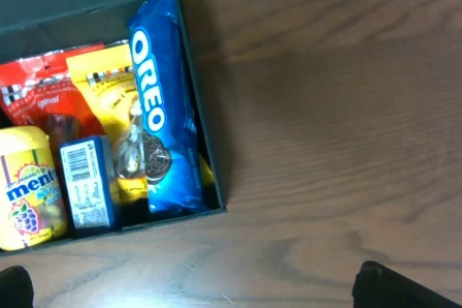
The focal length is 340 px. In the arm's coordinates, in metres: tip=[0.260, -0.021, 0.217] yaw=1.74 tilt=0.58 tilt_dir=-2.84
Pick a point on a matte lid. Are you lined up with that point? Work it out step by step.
Matte lid: pixel (1, 6)
Spot straight below the gripper: (211, 236)
Error right in the picture ~ -0.173 m
Error up in the picture ~ 0.193 m
Picture right, in the arm's axes = (cos(yaw), sin(yaw)) = (cos(1.74), sin(1.74)) = (-0.168, 0.986)
Picture up, in the arm's axes = (-sin(yaw), cos(yaw)) = (-0.986, -0.168)
Move = error right * picture right + error up * picture up = -0.173 * (-0.168, 0.986) + 0.193 * (-0.986, -0.168) = (-0.161, -0.203) m
Goal = tip + move = (0.260, -0.021) + (-0.161, -0.203) = (0.099, -0.224) m
Length of the move = sqrt((-0.161)**2 + (-0.203)**2) = 0.259 m
Lined up (within 0.02 m)? 0.259 >= 0.02, so no
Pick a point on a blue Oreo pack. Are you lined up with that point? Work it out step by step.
Blue Oreo pack: pixel (168, 117)
Spot straight below the gripper: (211, 236)
Error right in the picture ~ -0.028 m
Error up in the picture ~ 0.092 m
Picture right, in the arm's axes = (cos(yaw), sin(yaw)) = (cos(1.74), sin(1.74)) = (-0.168, 0.986)
Picture up, in the arm's axes = (-sin(yaw), cos(yaw)) = (-0.986, -0.168)
Move = error right * picture right + error up * picture up = -0.028 * (-0.168, 0.986) + 0.092 * (-0.986, -0.168) = (-0.086, -0.043) m
Goal = tip + move = (0.260, -0.021) + (-0.086, -0.043) = (0.174, -0.064) m
Length of the move = sqrt((-0.086)**2 + (-0.043)**2) = 0.096 m
Lined up (within 0.02 m)? 0.096 >= 0.02, so no
